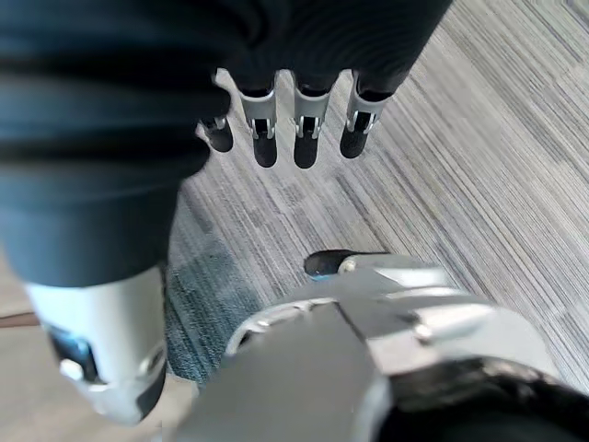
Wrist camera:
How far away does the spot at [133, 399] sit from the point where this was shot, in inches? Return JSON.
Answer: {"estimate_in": 3}
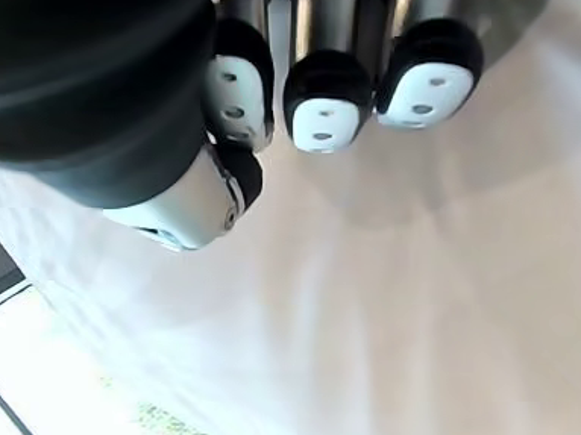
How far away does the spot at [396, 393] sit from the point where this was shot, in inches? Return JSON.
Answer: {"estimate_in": 8}
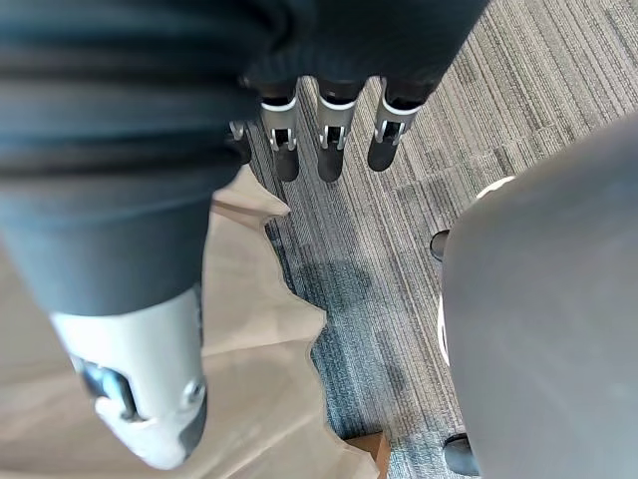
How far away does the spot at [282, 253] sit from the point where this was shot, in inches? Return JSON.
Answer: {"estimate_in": 25}
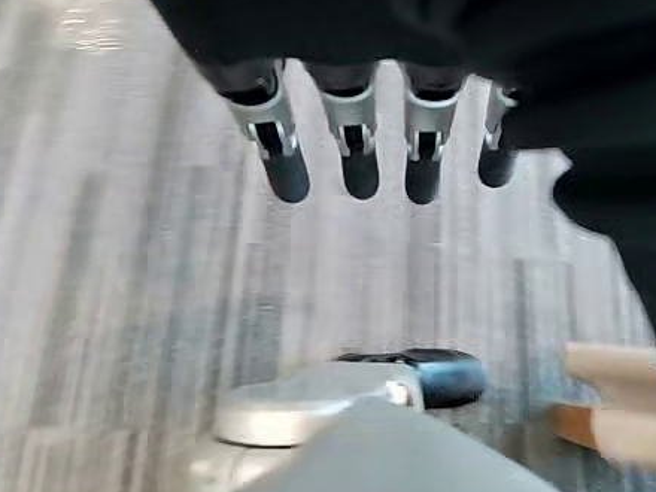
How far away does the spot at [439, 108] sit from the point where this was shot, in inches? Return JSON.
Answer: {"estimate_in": 6}
